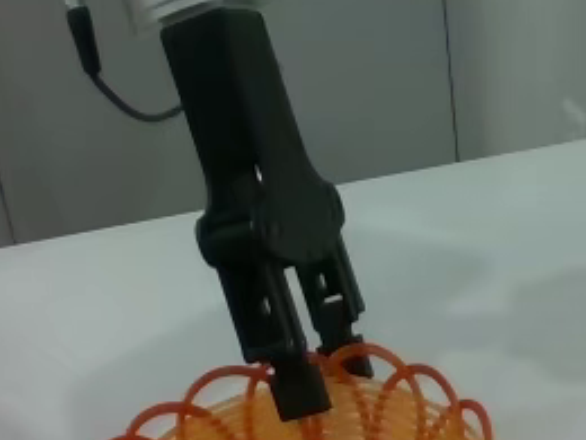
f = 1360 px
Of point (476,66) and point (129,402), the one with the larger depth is point (476,66).
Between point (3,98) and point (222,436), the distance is 151 cm.
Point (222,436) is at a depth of 49 cm.
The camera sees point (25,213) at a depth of 203 cm.
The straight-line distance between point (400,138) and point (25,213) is 59 cm.
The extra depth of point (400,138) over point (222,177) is 172 cm.
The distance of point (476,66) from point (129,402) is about 149 cm.
